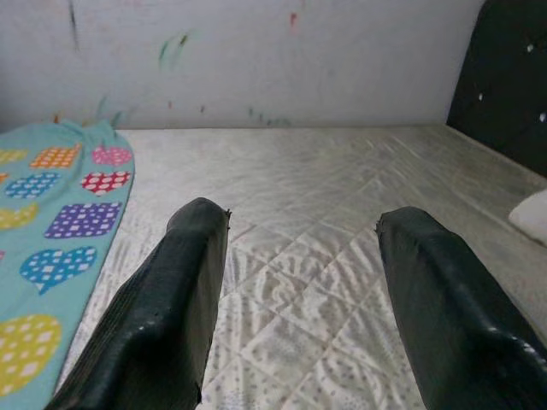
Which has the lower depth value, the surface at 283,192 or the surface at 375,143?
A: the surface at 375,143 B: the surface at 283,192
B

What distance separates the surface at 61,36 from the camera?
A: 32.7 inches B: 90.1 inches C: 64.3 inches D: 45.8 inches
D

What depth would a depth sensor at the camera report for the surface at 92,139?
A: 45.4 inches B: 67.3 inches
A

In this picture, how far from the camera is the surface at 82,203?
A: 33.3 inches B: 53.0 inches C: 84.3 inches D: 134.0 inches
A

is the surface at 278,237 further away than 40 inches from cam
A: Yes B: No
B

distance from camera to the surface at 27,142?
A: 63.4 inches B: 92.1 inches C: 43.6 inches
C

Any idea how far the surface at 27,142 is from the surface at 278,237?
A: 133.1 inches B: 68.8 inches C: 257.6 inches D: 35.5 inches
D

